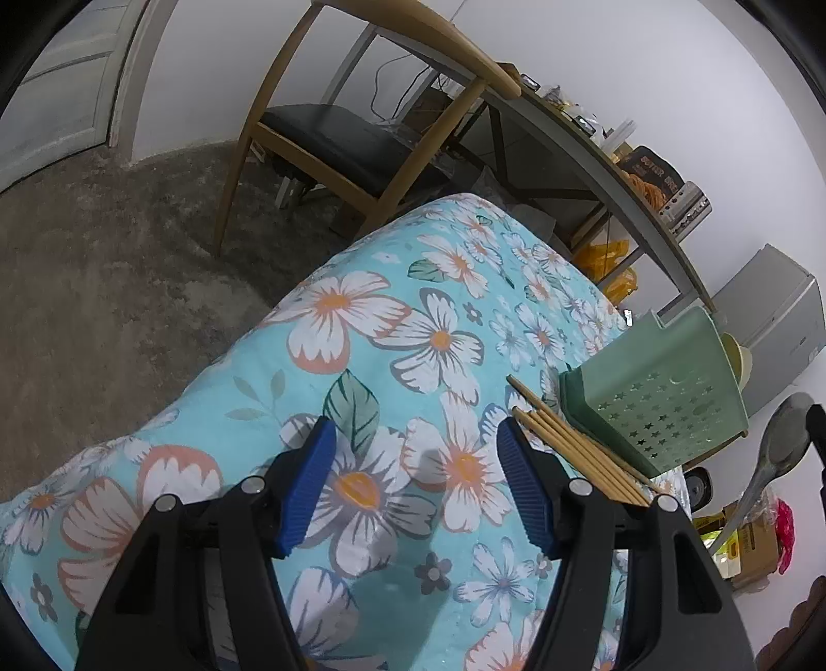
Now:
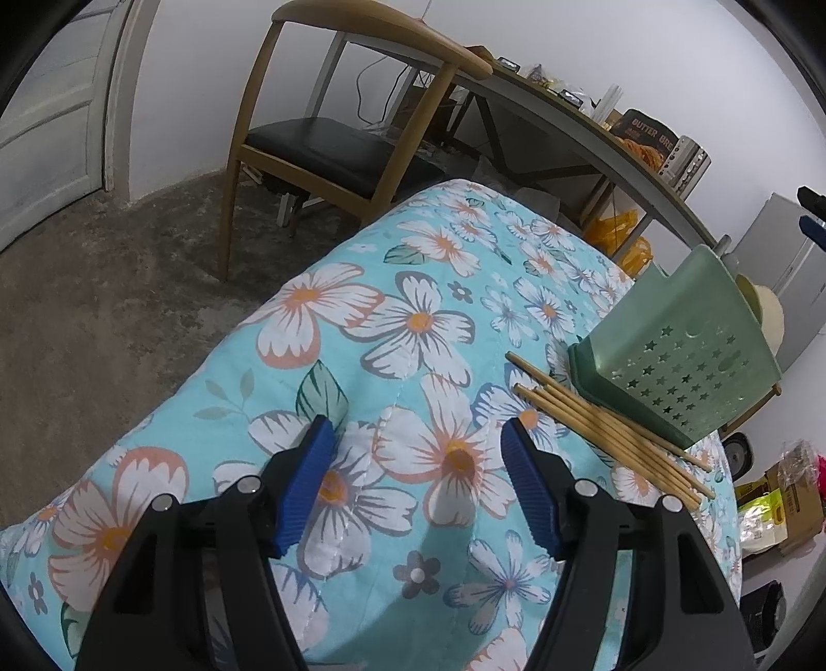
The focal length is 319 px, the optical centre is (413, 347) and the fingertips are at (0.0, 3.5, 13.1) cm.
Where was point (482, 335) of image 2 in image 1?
[489, 357]
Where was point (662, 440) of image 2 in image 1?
[632, 468]
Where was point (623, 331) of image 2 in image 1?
[614, 369]
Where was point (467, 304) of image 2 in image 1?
[478, 326]
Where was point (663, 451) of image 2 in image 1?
[631, 479]
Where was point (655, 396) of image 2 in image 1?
[633, 429]
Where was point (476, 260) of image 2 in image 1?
[485, 282]
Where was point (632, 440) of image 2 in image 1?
[607, 466]
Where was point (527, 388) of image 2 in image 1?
[523, 410]
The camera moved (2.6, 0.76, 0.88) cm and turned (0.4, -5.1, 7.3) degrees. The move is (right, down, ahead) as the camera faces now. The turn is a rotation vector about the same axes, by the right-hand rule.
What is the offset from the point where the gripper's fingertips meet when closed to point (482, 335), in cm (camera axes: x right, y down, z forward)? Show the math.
Match in image 1: (489, 357)
Lens distortion: small
With the camera's turn undone = (489, 357) rotated by (-0.4, 5.1, -7.3) degrees = (521, 348)
Shift in x = 521 − 482 = 39 px
Pixels from centre = 521 − 413 = 108 px
Depth = (focal length × move right − pixels from centre × move ahead) / shift = (319 × 2.6 − 108 × 0.88) / 39 = (829.4 − 95.04) / 39 = 734.36 / 39 = 18.8 cm
Right of the camera = (x − centre x) × depth / focal length = (482 − 413) × 18.8 / 319 = 4.1 cm
Down from the camera = (y − centre y) × depth / focal length = (335 − 347) × 18.8 / 319 = -0.7 cm
From the fingertips = (right, down, depth) − fingertips = (4.1, -0.7, 18.8) − (0.0, 3.5, 13.1) = (4.1, -4.2, 5.7) cm
If I closed now, would that point be between the fingertips? no
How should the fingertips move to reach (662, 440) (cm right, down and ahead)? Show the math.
Match in image 1: (632, 468)
Lens distortion: too large to triangulate
Depth ≈ 21.3 cm
Right of the camera ≈ 22.4 cm
Down from the camera ≈ 8.4 cm
From the fingertips = (right, down, depth) − fingertips = (22.4, 8.4, 21.3) − (0.0, 3.5, 13.1) = (22.4, 4.9, 8.2) cm
If I closed now, would that point be between the fingertips? no
